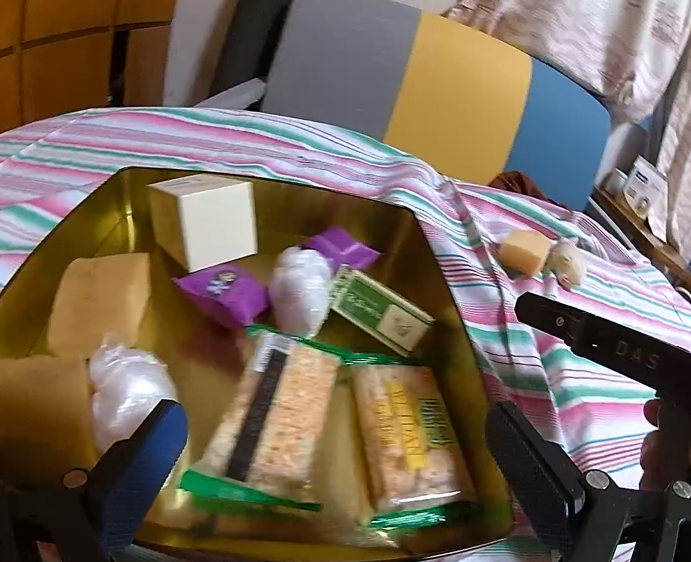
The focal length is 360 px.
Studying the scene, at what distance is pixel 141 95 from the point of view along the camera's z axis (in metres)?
0.99

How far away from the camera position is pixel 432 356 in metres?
0.23

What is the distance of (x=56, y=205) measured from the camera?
26.5 centimetres

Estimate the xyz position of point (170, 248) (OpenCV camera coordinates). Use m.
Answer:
(-0.128, -0.025, 0.237)

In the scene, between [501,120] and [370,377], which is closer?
[370,377]

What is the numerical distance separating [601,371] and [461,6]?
1220 millimetres

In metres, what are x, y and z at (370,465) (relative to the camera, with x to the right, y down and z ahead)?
(0.013, 0.093, 0.163)

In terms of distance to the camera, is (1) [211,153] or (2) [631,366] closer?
(2) [631,366]

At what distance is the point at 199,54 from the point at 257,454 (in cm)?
144.0

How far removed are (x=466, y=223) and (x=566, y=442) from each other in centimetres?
27.6

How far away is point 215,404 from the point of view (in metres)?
0.18

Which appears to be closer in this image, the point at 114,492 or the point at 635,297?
the point at 114,492

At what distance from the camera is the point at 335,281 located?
0.797 ft

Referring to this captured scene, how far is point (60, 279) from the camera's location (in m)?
0.19

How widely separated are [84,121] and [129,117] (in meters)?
0.09

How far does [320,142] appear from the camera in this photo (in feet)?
1.67

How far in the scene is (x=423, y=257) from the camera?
27.7cm
